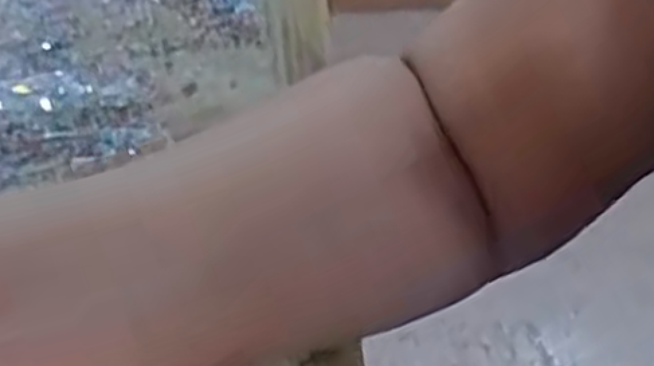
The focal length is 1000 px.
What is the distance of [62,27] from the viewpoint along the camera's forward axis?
0.496m

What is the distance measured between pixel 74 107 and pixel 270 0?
115mm

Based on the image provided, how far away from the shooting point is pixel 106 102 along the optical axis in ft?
1.503

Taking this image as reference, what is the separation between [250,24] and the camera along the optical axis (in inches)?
19.37

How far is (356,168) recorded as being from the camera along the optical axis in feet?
1.027

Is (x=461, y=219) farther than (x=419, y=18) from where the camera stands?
No

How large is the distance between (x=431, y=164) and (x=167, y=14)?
0.732 ft

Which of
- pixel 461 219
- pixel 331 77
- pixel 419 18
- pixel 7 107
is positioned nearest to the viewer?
pixel 461 219

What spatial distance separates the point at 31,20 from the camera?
505mm

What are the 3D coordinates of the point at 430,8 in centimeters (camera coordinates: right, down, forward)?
(15.9, -26.7, 154.1)

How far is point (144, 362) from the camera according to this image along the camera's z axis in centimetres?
25.8

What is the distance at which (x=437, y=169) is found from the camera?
32.3 cm

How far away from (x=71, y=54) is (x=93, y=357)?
10.45 inches

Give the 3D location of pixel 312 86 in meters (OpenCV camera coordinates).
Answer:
(-0.005, -0.033, 0.344)

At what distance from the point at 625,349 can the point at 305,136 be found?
959 millimetres

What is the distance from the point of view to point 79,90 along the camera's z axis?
1.503 ft

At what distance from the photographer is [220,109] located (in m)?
0.463

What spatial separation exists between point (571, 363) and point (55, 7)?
2.736ft

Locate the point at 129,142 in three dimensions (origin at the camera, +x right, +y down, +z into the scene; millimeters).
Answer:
(-86, -17, 442)

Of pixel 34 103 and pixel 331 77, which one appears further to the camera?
pixel 34 103

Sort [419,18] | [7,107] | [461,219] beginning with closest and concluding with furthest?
[461,219]
[7,107]
[419,18]

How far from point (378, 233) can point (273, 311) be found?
0.041 metres
